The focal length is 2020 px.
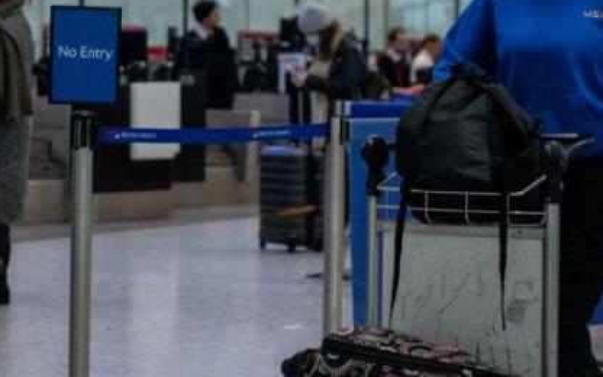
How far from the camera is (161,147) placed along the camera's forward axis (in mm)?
15860

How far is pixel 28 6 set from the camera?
71.0 ft

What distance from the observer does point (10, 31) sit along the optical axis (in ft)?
32.7

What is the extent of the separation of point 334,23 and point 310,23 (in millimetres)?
199

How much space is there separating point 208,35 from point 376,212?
14.0m

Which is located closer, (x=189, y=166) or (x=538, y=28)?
(x=538, y=28)

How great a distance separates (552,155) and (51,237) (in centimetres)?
978

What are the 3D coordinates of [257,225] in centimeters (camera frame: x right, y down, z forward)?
(-35, 29, 1594)

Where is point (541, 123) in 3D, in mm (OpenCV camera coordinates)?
(589, -159, 4968)

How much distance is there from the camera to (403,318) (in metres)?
5.21

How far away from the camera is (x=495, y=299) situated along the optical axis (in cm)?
510

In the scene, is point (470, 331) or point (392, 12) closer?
point (470, 331)

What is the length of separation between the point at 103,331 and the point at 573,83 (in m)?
4.47

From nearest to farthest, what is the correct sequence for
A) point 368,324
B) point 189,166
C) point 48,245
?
1. point 368,324
2. point 48,245
3. point 189,166

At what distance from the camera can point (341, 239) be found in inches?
275

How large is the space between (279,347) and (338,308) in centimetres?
221

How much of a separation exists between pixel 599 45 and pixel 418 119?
60 centimetres

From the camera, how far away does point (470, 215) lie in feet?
16.8

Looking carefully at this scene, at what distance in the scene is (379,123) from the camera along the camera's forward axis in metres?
7.71

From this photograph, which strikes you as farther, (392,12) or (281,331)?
(392,12)

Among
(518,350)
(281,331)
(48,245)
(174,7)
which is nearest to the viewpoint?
(518,350)

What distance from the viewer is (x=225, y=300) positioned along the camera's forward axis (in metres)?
10.7

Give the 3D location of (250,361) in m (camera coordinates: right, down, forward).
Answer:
(-0.21, 0.72, 8.43)
